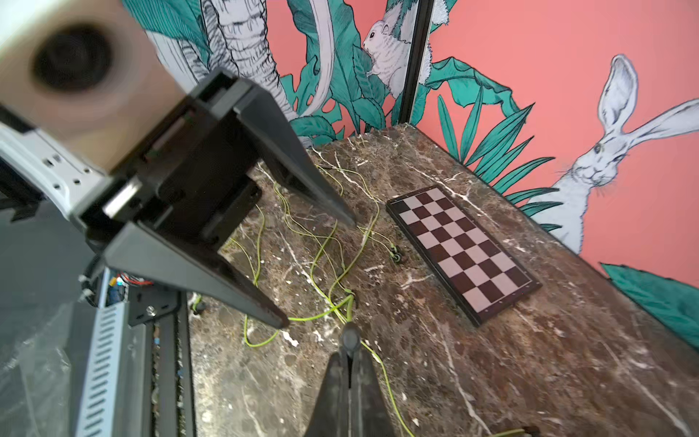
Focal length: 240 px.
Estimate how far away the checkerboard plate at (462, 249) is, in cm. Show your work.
True span ~ 27.3 cm
Opposite edges: (416, 191), (508, 306)
Apparent span = sqrt((508 - 416)**2 + (306 - 191)**2) = 147 px
Depth = focal length * true span / apparent span = 240 * 27.3 / 147 = 44.6 cm
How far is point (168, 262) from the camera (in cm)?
10.7
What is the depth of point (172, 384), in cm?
33.8
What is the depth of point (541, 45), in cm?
48.1
